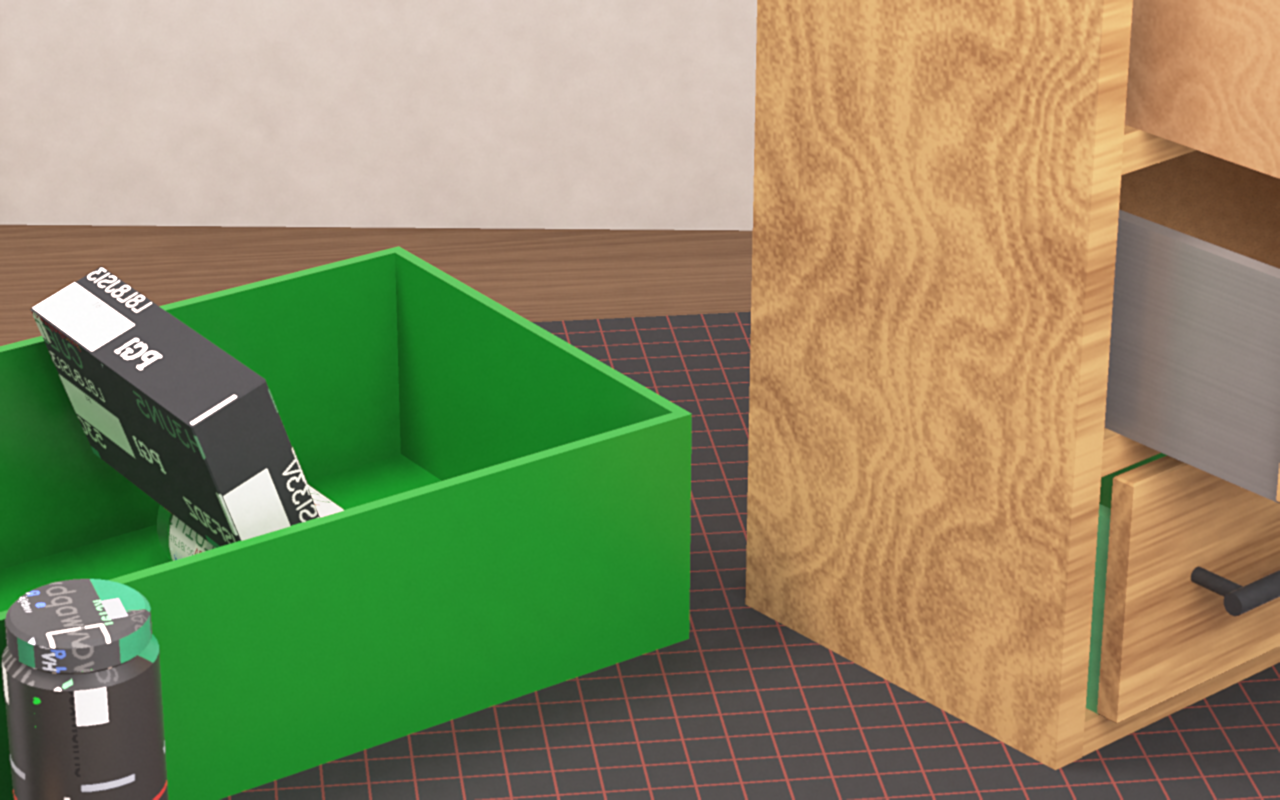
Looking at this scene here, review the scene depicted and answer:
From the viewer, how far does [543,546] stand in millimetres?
1561

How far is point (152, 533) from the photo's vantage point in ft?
5.680

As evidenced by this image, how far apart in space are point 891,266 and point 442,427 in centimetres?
34.4

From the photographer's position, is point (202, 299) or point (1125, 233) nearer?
point (1125, 233)

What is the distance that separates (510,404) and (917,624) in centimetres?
26.1

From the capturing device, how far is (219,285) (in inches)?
146.99

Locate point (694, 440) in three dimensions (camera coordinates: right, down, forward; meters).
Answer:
(0.030, 0.022, 1.844)

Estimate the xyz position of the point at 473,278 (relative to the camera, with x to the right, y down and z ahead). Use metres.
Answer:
(-0.185, -0.135, 3.755)

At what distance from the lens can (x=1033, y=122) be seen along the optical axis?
56.10 inches

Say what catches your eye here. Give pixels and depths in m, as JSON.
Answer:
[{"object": "jar", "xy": [84, 694], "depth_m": 1.352}]

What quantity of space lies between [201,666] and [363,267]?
0.352 metres

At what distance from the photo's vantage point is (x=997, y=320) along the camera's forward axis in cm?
147.5

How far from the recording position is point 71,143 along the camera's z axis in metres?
3.857

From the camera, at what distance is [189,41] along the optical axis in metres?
3.805

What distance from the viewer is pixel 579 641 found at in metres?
1.595

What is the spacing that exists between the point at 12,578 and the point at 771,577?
380 millimetres

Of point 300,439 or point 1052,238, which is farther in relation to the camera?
point 300,439

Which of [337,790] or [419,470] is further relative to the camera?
[419,470]
